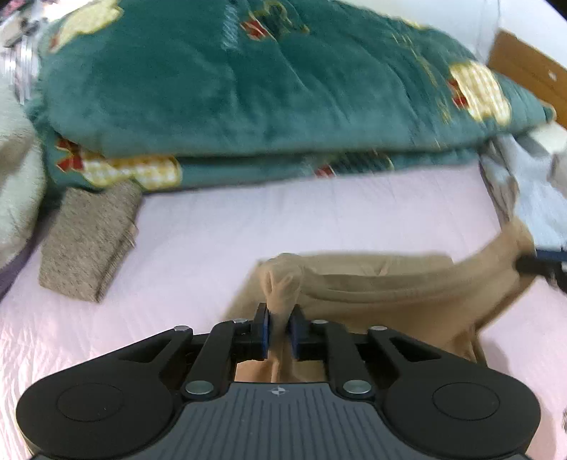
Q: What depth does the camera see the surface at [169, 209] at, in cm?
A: 46.6 cm
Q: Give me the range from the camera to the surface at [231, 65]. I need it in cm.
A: 39.0 cm
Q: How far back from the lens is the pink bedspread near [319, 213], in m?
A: 0.475 m
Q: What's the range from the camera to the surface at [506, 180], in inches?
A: 18.9 in
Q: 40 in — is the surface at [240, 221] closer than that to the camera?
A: yes
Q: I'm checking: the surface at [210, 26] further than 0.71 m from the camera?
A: no
